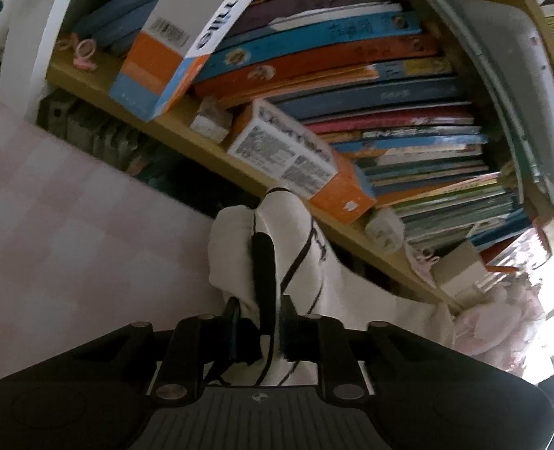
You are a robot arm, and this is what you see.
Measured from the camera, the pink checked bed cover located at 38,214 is 14.0 centimetres away.
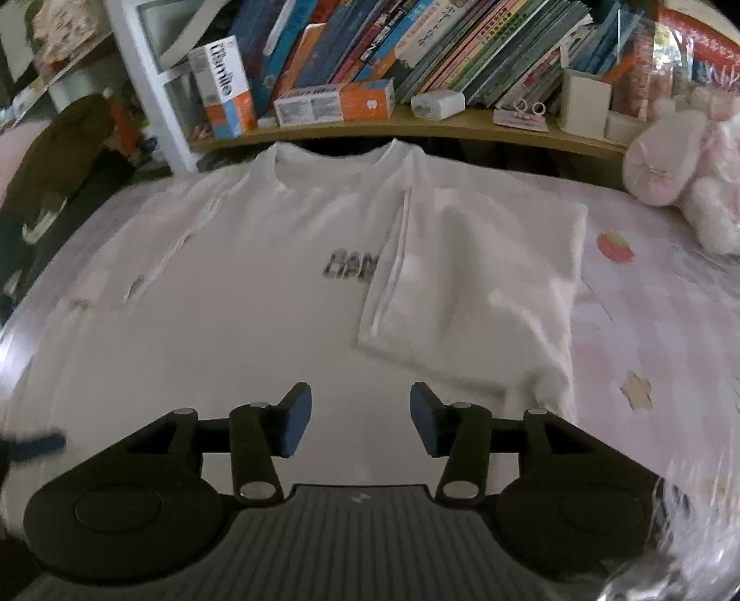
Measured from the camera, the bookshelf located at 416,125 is 34.8 centimetres away.
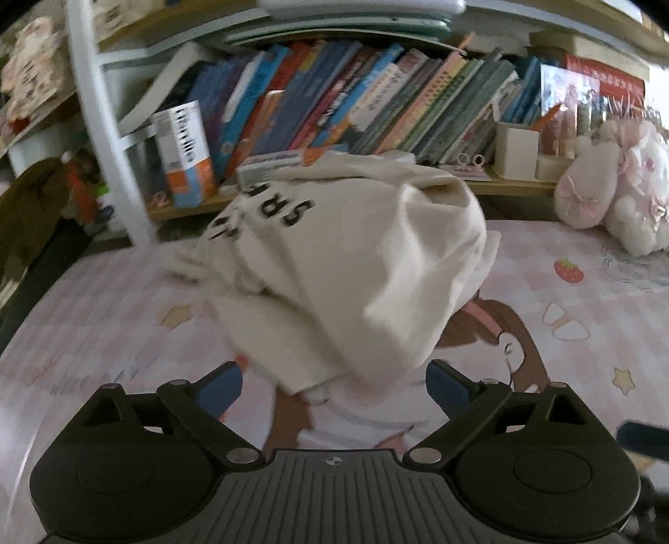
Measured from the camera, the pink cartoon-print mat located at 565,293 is 23.4 centimetres away.
